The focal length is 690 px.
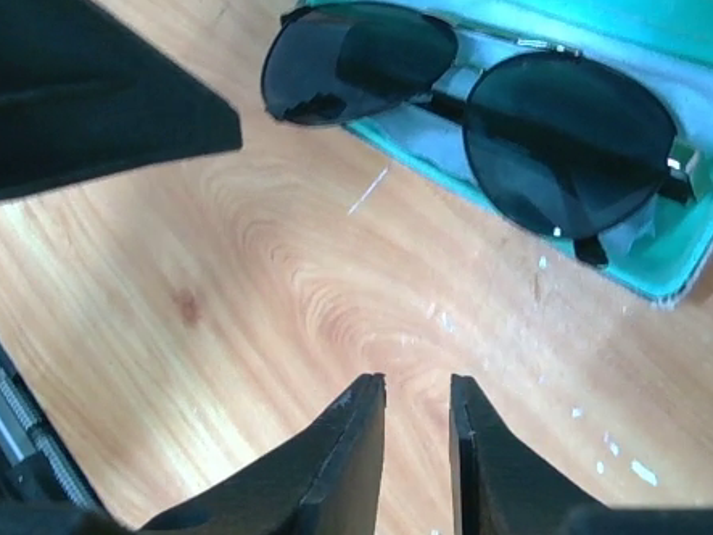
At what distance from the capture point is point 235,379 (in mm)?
293

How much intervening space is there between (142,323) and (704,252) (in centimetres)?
24.4

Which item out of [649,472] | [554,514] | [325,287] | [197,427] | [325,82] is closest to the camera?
[554,514]

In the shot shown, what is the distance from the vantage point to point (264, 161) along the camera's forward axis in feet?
0.920

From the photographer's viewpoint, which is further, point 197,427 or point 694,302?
point 197,427

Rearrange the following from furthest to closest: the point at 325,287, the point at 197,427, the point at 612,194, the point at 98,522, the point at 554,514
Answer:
the point at 197,427 → the point at 325,287 → the point at 612,194 → the point at 554,514 → the point at 98,522

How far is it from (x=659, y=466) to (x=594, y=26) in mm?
128

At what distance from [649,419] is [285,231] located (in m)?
0.151

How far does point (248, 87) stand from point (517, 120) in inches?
5.23

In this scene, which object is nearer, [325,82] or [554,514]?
[554,514]

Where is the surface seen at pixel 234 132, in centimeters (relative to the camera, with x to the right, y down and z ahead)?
(-3.6, -4.0, 21.6)

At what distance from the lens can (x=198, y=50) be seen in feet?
0.986

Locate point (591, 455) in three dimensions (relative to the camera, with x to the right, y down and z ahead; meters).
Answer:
(0.073, 0.058, 0.204)

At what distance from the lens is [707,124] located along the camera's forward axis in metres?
0.172

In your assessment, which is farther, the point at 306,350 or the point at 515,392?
the point at 306,350

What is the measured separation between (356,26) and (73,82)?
83mm

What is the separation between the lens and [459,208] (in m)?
0.230

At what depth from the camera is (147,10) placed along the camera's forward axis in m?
0.319

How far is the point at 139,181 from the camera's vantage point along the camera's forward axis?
32.4 cm

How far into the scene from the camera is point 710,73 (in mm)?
170

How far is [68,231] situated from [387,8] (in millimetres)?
209

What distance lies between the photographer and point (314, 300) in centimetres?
26.7

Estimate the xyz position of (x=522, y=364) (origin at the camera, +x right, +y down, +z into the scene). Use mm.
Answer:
(54, 31, 217)
